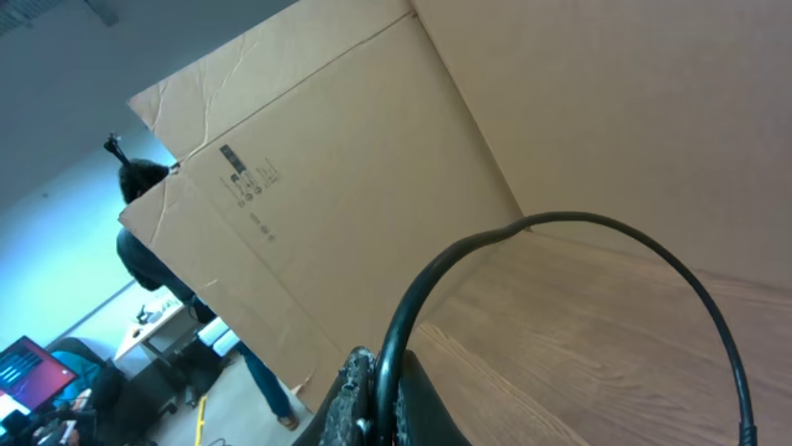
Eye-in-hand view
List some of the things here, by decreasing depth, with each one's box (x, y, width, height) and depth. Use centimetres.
- white desk: [114, 294, 73, 69], 344.9 cm
- black office chair: [47, 337, 113, 109], 317.3 cm
- computer monitor: [0, 337, 77, 83], 217.2 cm
- cardboard box: [120, 0, 400, 409], 94.6 cm
- cardboard box: [413, 0, 379, 289], 59.3 cm

